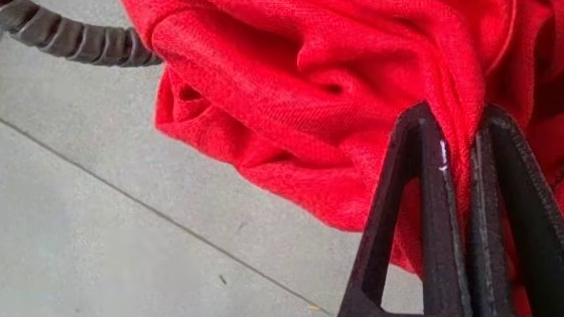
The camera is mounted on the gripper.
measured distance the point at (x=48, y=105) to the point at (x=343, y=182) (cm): 62
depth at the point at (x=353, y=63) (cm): 15
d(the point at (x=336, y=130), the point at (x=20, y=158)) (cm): 69
